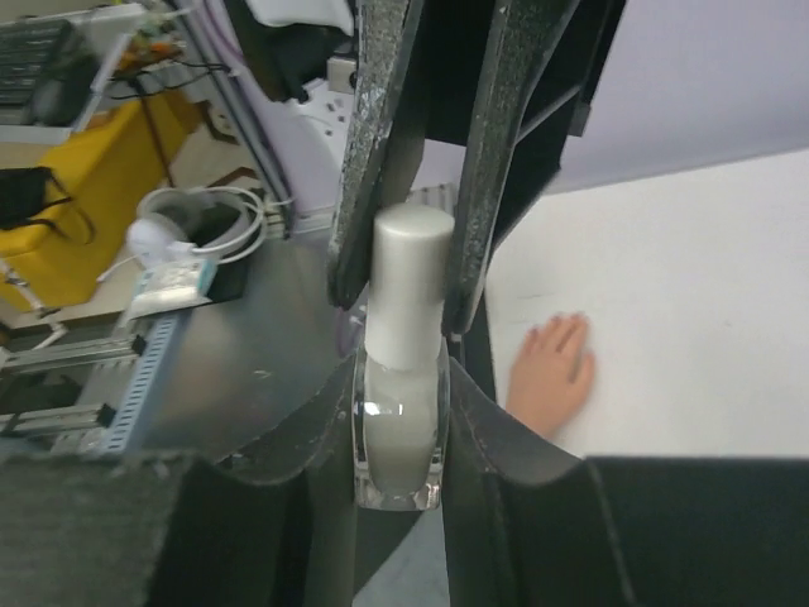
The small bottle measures 0.02 m across.
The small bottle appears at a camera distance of 0.10 m.
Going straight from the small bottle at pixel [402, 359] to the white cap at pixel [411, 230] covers 0.03 m.
